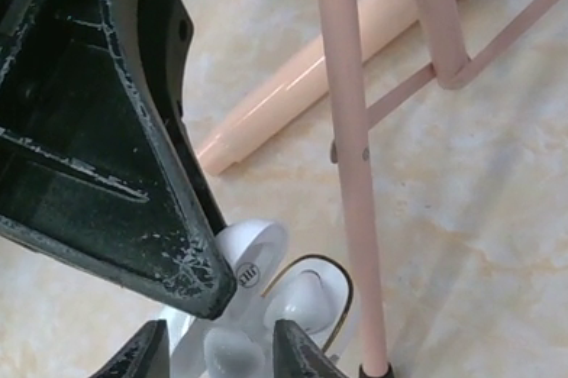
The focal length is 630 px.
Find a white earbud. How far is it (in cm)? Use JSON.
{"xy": [235, 358], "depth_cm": 15.9}
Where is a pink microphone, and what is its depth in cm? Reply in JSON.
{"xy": [274, 105], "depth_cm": 41.9}
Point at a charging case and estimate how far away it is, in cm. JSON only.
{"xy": [252, 241], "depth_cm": 16.0}
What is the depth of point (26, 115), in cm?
17.4
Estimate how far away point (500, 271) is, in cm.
34.3
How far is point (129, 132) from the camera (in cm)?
16.9
